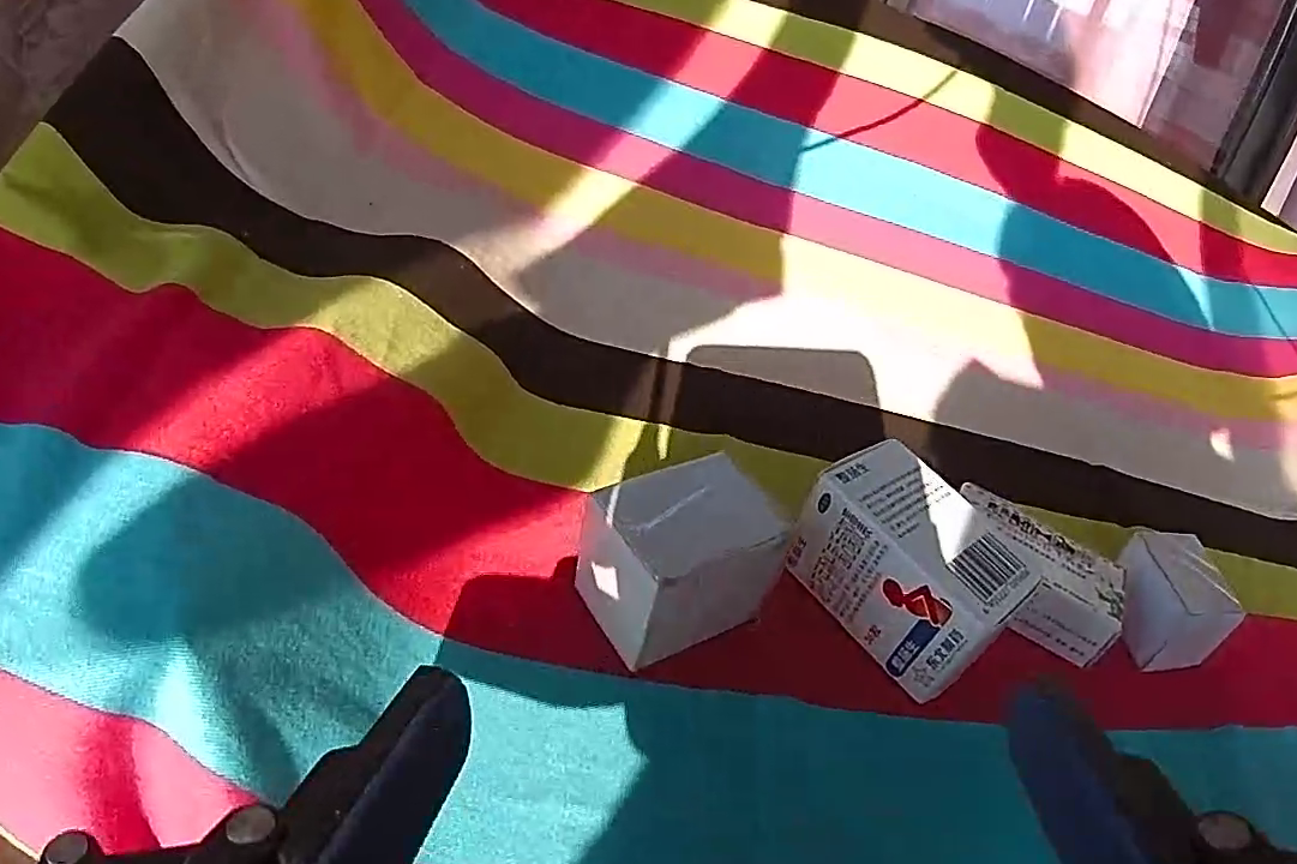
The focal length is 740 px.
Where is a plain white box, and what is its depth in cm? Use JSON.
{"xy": [677, 575], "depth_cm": 17.2}
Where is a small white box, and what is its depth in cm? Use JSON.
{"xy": [1181, 605], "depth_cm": 22.8}
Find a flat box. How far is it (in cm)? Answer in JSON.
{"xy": [1061, 593], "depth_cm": 22.8}
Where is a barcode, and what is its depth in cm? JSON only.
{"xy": [986, 568], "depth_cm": 20.2}
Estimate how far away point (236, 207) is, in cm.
21.6
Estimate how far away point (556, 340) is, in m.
0.288
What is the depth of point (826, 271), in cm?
38.9
